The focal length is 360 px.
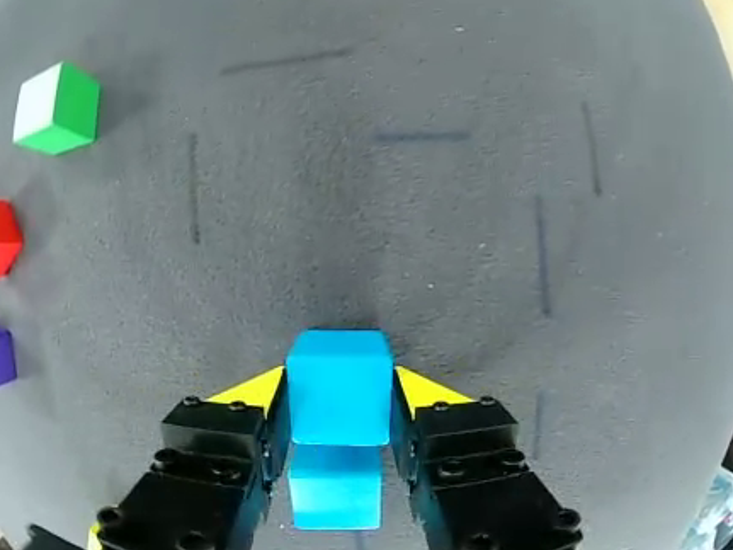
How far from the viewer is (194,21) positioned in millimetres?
113

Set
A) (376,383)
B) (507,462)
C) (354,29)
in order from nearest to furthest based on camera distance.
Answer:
1. (507,462)
2. (376,383)
3. (354,29)

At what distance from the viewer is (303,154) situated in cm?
12.0

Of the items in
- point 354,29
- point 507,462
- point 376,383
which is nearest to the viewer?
point 507,462

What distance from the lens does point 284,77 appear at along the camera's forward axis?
0.12m

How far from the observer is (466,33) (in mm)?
116

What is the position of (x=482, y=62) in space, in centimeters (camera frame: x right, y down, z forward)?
(4.6, -8.2, 11.8)

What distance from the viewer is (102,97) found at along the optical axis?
0.12 meters

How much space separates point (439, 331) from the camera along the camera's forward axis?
12.7cm

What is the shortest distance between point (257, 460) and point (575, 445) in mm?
143

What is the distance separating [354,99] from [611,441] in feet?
0.64

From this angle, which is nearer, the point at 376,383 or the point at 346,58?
the point at 376,383

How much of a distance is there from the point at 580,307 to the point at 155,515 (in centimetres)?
15.2

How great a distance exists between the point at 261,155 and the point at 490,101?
89mm

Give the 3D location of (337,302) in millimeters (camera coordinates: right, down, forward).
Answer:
(-10, 10, 126)

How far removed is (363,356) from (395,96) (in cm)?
9.0

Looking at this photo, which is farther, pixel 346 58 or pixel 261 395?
pixel 346 58

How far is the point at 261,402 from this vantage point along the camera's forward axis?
0.268 ft

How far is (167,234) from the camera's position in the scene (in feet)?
0.40

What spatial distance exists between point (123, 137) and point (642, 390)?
0.27 metres

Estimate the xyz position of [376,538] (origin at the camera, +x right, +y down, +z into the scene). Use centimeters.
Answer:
(0.6, 12.6, 13.7)

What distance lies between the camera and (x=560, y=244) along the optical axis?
0.411 ft

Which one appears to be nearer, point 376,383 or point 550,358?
point 376,383
